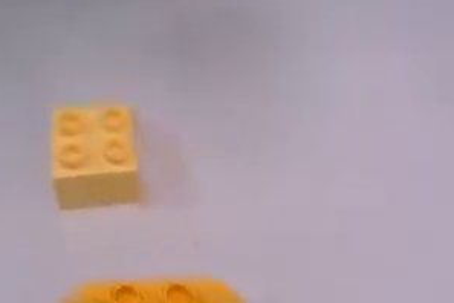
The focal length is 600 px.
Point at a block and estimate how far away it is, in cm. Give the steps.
Position in the image: (94, 149)
Opposite edges: (89, 108), (98, 205)
Apparent span = √((98 - 89)² + (205 - 108)²) = 97 px
True span ≈ 3.8 cm
Distance from the camera = focal length · true span / apparent span = 600 · 3.8 / 97 = 23.5 cm
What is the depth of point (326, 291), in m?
0.217
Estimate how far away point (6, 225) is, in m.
0.231
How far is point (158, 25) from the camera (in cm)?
29.8
